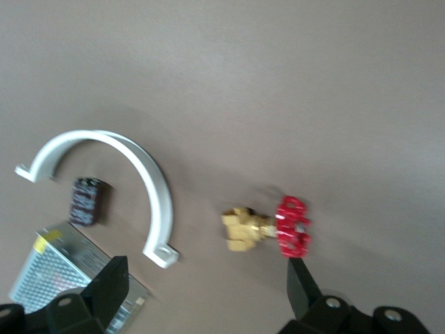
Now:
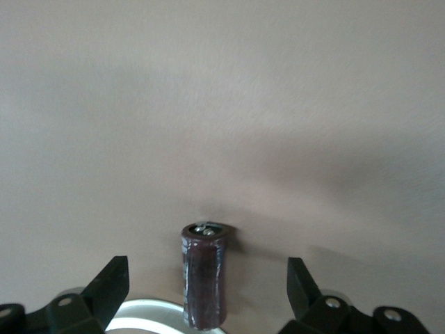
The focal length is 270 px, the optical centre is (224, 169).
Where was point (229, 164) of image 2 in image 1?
[161, 26]
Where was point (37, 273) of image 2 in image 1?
[16, 113]
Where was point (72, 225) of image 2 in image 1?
[47, 72]
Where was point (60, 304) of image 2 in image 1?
on the gripper
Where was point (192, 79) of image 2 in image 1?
out of view
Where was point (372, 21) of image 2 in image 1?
out of view
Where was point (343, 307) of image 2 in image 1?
on the gripper
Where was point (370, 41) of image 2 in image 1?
out of view
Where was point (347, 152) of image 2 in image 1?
[235, 18]
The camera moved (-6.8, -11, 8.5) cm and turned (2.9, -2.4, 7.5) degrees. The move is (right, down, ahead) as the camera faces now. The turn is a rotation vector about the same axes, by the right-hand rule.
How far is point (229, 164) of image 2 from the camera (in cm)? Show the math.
In image 1: (161, 26)
Lens distortion: small
With the camera's turn undone = (161, 26) rotated by (-2.9, 2.4, -7.5) degrees = (158, 53)
Shift in y = 53 - 164 = -111 px
Pixels from centre = 53 - 169 = -116 px
Depth = (focal length * move down - pixels from centre * move ahead) / shift = (270 * (-11) - (-116) * 8.5) / (-111) = (-2970 - (-986)) / (-111) = -1984 / (-111) = 17.9 cm
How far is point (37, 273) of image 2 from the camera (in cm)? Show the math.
In image 1: (16, 113)
Lens distortion: small
With the camera's turn undone = (16, 113) rotated by (-2.9, 2.4, -7.5) degrees = (30, 154)
Shift in y = 154 - 273 = -119 px
Pixels from centre = 154 - 169 = -15 px
Depth = (focal length * move down - pixels from centre * move ahead) / shift = (270 * (-11) - (-15) * 8.5) / (-119) = (-2970 - (-127.5)) / (-119) = -2842.5 / (-119) = 23.9 cm
